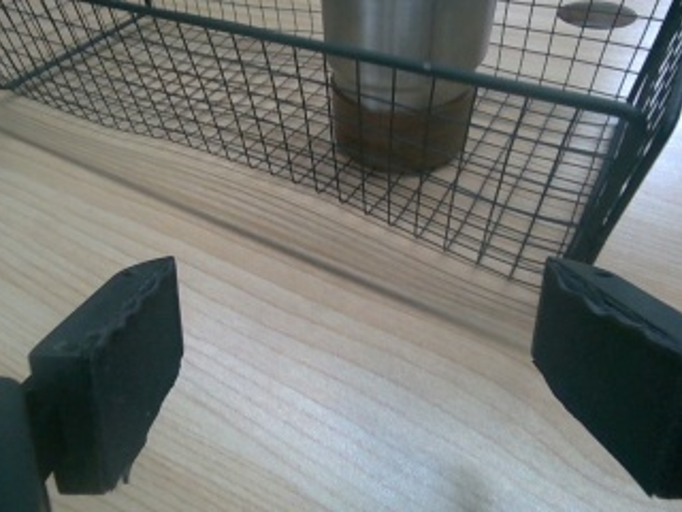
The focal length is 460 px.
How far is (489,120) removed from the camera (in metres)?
0.247

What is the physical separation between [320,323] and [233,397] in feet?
0.131

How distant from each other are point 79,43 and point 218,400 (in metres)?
0.337

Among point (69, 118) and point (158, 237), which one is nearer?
point (158, 237)

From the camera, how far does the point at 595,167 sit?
21.5 cm

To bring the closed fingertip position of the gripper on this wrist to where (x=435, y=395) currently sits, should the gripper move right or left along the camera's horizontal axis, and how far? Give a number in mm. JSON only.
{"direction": "right", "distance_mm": 27}

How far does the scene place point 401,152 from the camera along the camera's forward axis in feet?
0.697

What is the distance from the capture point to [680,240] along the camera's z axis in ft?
0.606

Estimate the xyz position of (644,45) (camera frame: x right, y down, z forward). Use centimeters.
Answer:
(18.8, -13.0, 29.5)

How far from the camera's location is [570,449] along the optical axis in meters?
0.136

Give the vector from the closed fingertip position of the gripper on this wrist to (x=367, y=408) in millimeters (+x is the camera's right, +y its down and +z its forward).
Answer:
(5, 42, 34)

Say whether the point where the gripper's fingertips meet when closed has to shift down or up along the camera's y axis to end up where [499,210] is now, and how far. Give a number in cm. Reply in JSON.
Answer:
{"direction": "up", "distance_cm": 2.6}

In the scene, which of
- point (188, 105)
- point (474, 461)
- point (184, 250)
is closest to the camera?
point (474, 461)

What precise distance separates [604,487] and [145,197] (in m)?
0.212

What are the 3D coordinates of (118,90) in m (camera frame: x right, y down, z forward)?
(-0.148, -0.110, 0.298)

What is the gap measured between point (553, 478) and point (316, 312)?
0.089 m

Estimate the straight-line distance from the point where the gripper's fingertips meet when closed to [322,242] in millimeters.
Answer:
85

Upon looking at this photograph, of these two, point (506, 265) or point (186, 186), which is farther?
point (186, 186)

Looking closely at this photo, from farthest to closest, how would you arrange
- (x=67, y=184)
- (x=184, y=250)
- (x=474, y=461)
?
(x=67, y=184)
(x=184, y=250)
(x=474, y=461)

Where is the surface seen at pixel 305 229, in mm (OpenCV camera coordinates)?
(-15, -12, 201)

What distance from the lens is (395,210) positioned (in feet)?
0.673

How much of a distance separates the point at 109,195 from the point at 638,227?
0.238 meters

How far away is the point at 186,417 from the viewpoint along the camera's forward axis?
5.80 inches

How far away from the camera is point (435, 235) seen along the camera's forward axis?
19.4cm

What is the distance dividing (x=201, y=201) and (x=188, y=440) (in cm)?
11.4

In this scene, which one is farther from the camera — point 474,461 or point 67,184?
point 67,184

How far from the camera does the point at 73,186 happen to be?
23.2 centimetres
